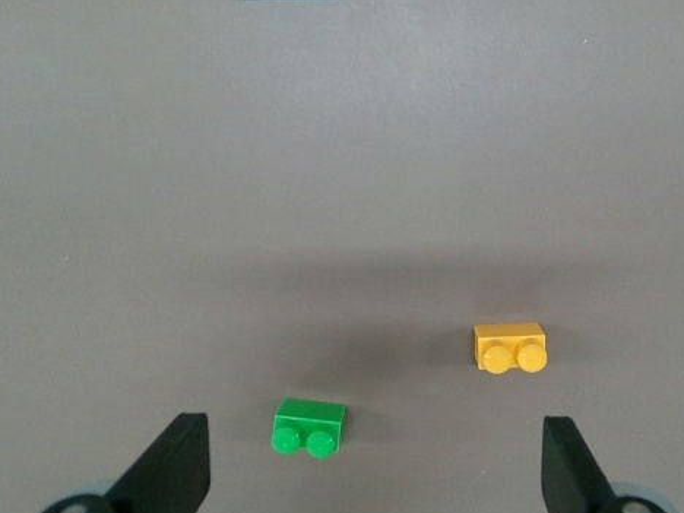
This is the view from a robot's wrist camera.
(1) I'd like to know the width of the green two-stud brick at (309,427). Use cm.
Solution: About 6.4 cm
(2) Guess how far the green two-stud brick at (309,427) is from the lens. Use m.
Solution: About 0.527 m
